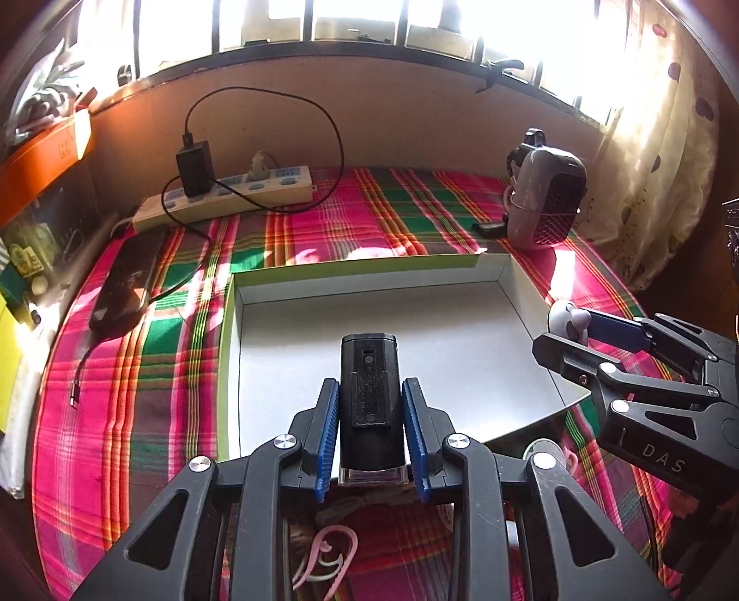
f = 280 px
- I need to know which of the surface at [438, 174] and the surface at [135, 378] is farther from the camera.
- the surface at [438, 174]
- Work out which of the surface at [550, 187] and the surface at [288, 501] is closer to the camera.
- the surface at [288, 501]
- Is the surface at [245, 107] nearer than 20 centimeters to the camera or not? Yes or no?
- no
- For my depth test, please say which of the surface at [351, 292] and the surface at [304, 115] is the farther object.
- the surface at [304, 115]
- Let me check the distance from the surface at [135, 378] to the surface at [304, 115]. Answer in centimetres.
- around 40.4 centimeters
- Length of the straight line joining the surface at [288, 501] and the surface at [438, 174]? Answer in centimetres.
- around 50.5 centimeters
